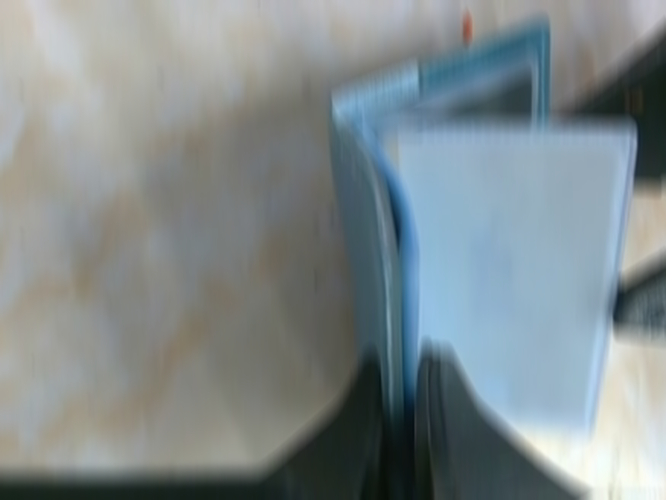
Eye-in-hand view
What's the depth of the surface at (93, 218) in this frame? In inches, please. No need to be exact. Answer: 7 inches
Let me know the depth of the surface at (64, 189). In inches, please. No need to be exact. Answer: 6 inches
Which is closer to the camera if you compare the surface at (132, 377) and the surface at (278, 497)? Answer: the surface at (278, 497)
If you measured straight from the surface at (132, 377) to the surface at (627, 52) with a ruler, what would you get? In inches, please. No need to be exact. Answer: 10 inches
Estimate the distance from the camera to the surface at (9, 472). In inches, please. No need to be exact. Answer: 6 inches
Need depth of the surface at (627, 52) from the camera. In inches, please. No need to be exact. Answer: 11 inches
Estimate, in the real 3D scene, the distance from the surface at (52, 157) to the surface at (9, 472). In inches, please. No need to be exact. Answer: 3 inches
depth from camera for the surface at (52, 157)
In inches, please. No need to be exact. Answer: 6 inches
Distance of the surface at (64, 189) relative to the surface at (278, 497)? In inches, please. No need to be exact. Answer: 6 inches
